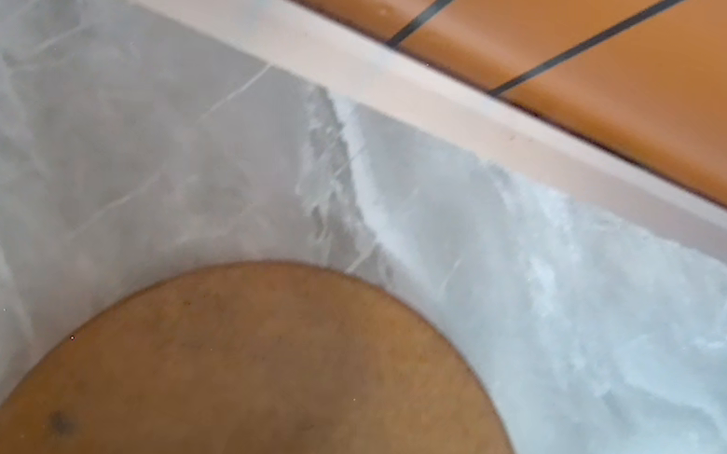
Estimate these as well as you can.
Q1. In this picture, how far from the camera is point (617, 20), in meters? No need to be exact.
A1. approx. 0.15 meters

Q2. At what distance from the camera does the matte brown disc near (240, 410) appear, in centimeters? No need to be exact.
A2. approx. 11 centimeters

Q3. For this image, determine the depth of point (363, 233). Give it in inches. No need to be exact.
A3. approx. 5 inches

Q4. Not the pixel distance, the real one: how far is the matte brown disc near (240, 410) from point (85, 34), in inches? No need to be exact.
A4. approx. 3 inches

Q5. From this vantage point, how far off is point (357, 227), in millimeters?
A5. approx. 136 millimeters

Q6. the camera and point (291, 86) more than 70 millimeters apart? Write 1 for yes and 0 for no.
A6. 1

